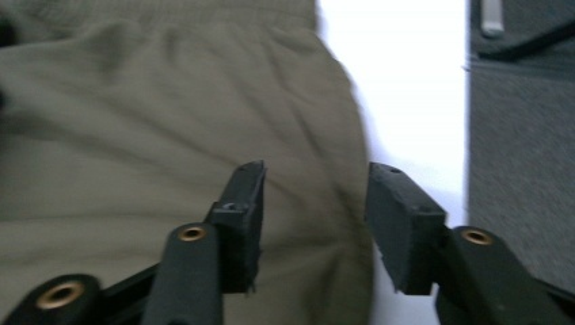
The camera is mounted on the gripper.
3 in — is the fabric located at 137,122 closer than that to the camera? No.
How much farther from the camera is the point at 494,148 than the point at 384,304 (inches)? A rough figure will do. About 31 in.
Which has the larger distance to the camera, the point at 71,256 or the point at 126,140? The point at 126,140.
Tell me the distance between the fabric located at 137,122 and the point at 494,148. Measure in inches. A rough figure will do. About 41 in.
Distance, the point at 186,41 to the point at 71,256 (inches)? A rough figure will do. About 6 in.
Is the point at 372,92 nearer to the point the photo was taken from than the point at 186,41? Yes.
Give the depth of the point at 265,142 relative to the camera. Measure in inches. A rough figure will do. About 7 in.
